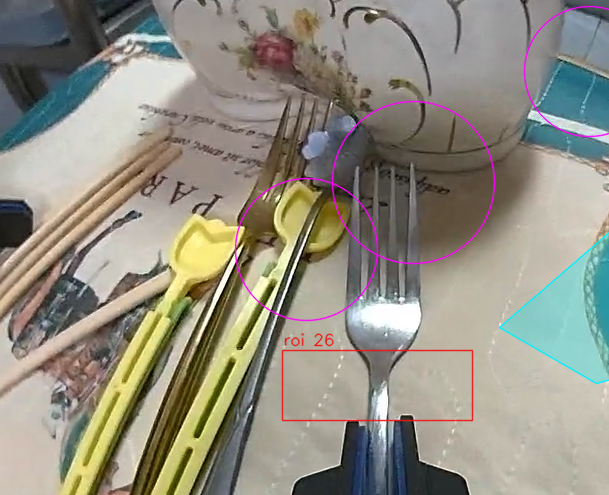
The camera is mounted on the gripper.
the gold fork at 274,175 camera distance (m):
0.185
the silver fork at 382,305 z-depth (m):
0.143
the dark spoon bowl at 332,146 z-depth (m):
0.170
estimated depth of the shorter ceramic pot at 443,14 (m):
0.118
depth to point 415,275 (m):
0.147
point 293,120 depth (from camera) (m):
0.202
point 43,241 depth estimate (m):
0.195
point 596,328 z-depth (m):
0.125
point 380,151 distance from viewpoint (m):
0.177
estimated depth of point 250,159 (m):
0.198
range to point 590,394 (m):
0.114
